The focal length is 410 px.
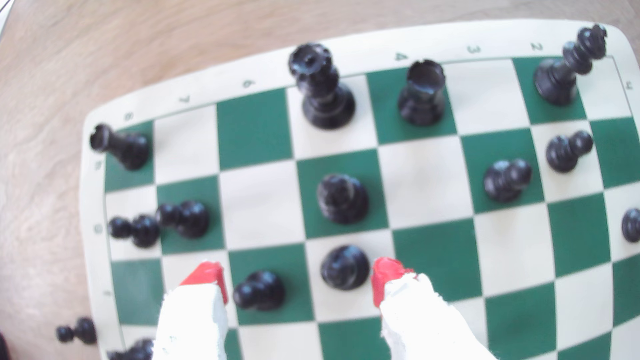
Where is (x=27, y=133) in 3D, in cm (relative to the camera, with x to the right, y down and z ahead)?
(-23.0, -4.1, 21.6)

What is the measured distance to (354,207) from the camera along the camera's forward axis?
16.8 centimetres

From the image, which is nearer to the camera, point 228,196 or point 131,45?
point 228,196

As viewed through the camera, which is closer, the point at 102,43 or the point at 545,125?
the point at 545,125

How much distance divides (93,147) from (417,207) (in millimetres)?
155

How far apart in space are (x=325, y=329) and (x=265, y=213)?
5.8 centimetres

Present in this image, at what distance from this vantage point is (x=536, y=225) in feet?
0.547

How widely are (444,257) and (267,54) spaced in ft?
0.421

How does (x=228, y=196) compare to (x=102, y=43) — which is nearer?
(x=228, y=196)

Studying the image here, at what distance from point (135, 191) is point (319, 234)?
0.332 feet

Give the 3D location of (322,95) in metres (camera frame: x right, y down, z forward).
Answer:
(-0.005, -0.035, 0.150)

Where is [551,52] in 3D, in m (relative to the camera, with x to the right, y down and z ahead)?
(0.113, -0.072, 0.177)

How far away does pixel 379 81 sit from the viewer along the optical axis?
0.610 ft

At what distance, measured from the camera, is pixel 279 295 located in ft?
0.561

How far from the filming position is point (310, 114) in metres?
0.178

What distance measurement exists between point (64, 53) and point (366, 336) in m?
0.275

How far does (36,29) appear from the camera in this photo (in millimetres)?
236

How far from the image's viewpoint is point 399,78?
0.185 meters

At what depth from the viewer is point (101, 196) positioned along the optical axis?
19.6 cm

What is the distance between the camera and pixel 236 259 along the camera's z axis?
18.1 cm

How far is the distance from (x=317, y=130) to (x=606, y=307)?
0.171 metres
